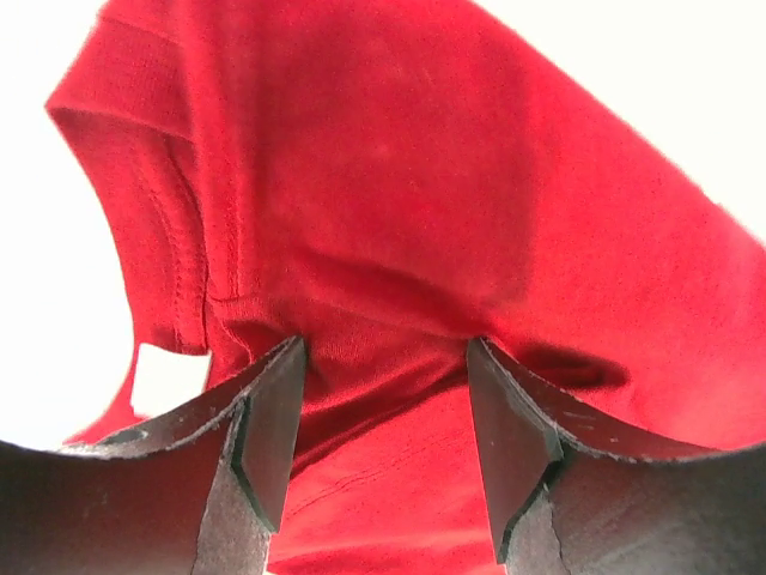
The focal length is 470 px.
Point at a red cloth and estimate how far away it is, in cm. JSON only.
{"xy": [374, 179], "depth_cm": 12.3}
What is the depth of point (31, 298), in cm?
14.6
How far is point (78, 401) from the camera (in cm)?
16.9
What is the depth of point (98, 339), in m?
0.153
